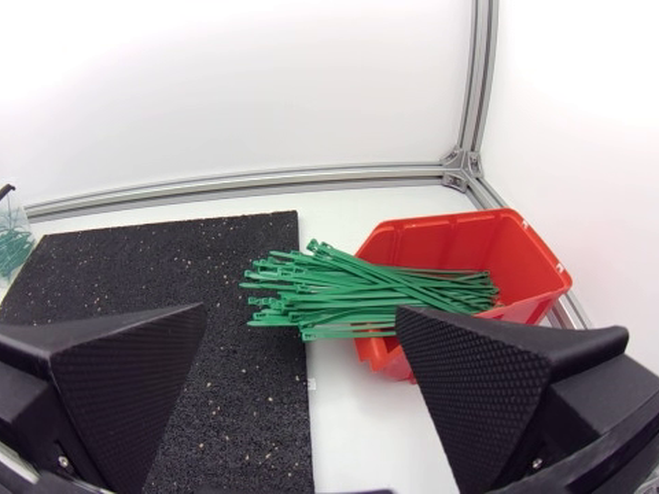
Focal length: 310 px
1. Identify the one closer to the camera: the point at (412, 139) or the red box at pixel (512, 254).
the red box at pixel (512, 254)
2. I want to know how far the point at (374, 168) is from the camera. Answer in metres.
approx. 0.619 m
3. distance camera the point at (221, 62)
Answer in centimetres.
approx. 45.9 cm
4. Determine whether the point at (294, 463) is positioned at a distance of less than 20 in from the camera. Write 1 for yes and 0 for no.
1
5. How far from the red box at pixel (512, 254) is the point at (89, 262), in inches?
approx. 26.3 in
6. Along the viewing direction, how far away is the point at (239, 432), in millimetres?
approx. 266 mm
